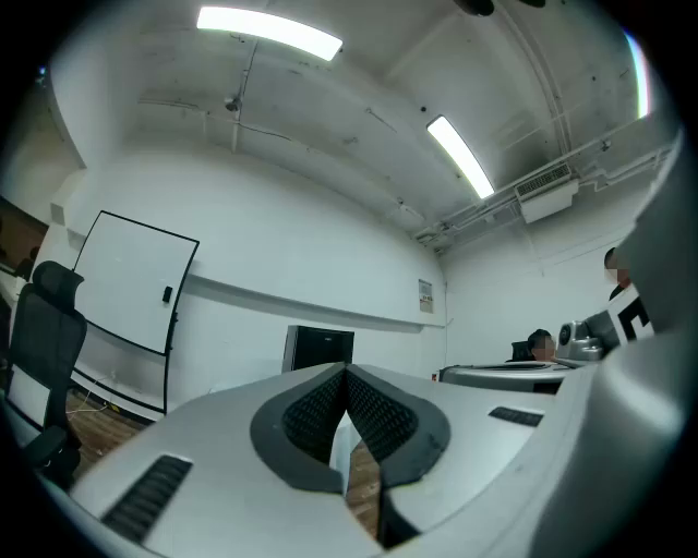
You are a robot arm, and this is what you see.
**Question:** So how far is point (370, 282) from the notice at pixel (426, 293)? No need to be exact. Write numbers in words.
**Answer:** one hundred twenty-five centimetres

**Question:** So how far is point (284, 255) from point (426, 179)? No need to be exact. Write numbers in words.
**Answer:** two hundred eleven centimetres

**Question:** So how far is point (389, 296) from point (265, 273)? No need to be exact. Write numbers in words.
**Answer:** one hundred fifty-two centimetres

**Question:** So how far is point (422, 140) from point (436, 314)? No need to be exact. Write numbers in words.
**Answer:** two hundred sixty-two centimetres

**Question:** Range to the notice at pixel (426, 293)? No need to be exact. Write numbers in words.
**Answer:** two hundred sixty-five centimetres

